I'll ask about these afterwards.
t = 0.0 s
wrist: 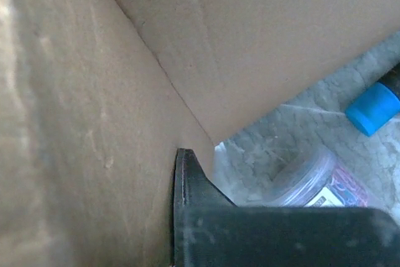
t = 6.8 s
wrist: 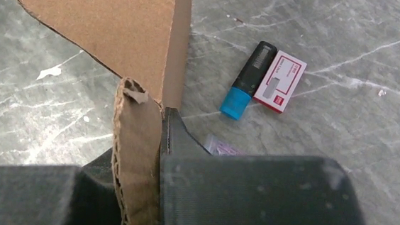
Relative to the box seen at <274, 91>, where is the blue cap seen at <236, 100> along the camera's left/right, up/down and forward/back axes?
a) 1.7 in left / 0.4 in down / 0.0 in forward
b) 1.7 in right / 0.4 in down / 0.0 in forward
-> a
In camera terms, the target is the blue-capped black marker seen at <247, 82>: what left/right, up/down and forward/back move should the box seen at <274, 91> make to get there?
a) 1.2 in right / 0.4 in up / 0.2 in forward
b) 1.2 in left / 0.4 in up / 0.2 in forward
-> b
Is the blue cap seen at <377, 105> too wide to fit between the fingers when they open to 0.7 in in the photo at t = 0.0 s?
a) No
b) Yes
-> b
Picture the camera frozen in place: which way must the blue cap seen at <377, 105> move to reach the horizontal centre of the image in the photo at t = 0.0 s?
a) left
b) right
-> a
